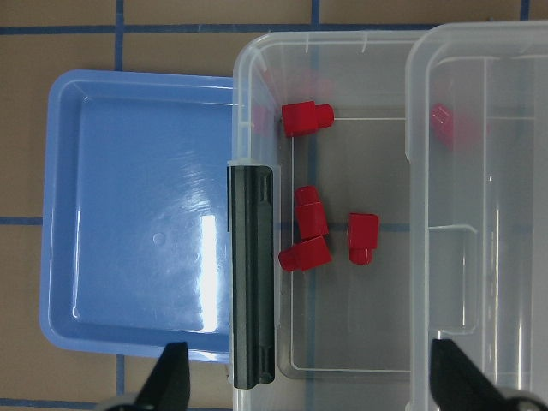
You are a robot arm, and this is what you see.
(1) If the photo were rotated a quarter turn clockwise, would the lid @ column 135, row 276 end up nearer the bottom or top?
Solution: Top
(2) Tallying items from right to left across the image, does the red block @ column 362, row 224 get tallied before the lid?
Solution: Yes
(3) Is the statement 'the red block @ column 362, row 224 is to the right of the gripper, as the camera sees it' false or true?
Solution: True
